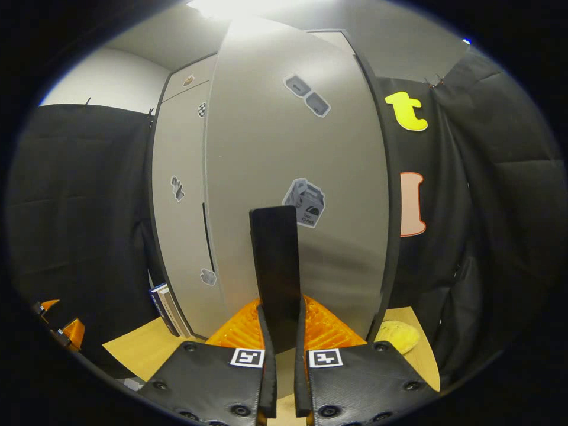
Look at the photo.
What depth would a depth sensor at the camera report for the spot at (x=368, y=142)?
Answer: About 142 millimeters
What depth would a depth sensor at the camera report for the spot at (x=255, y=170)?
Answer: About 139 millimeters
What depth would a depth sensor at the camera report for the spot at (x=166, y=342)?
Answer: About 338 millimeters
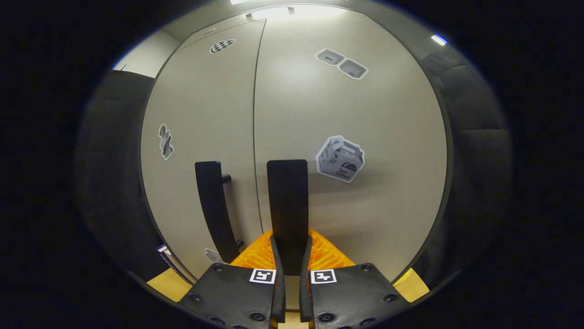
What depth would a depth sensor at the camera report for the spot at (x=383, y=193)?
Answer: About 142 millimeters
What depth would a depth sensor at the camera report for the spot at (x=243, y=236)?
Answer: About 166 millimeters
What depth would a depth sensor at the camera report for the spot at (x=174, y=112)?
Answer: About 170 millimeters
